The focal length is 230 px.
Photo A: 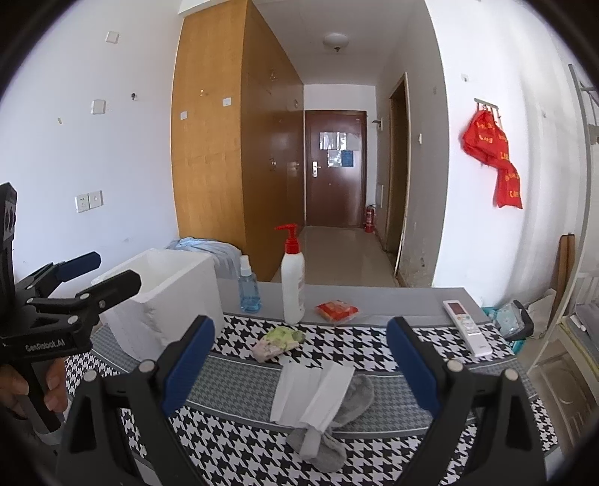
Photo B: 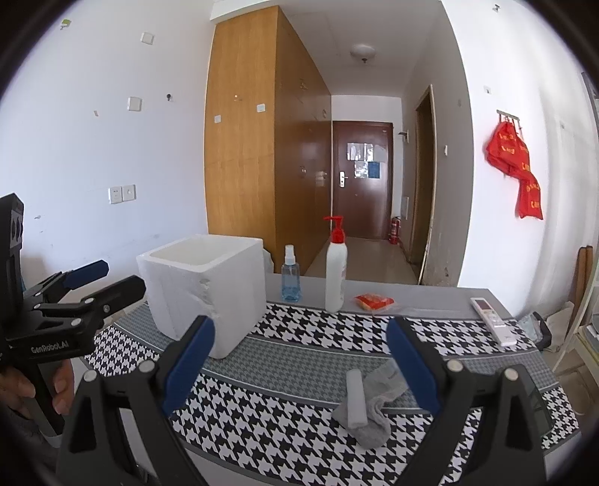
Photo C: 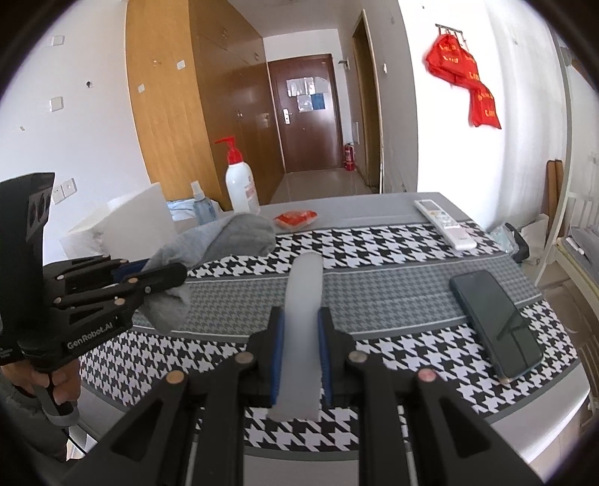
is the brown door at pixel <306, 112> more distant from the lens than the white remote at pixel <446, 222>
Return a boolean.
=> True
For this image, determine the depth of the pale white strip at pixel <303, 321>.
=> 11.7 cm
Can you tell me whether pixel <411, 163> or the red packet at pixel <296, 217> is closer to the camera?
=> The red packet at pixel <296, 217>
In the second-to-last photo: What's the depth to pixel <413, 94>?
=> 210.9 cm
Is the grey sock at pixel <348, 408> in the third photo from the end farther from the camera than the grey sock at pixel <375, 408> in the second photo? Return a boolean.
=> True
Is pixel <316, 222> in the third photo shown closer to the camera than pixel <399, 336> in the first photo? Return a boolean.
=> False
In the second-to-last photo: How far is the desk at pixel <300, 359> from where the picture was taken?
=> 34.1 cm
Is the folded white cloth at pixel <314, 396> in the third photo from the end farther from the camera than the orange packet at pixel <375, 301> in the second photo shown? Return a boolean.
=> False
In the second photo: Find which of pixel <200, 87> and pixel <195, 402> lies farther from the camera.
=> Pixel <200, 87>
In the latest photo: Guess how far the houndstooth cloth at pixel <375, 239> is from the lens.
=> 37.5 cm
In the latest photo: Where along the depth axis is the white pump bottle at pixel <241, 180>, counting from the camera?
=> 38.0 cm
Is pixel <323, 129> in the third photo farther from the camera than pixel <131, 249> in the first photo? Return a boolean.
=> True
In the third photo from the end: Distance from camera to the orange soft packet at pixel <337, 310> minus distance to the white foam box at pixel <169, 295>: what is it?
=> 17.7 cm
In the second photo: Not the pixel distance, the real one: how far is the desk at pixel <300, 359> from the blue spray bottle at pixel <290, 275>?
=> 20.6 cm
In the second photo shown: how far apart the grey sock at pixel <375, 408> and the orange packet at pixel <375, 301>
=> 27.0 cm
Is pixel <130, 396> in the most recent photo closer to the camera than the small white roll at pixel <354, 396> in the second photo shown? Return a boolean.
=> True
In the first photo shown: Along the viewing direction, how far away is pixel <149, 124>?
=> 109.3 cm
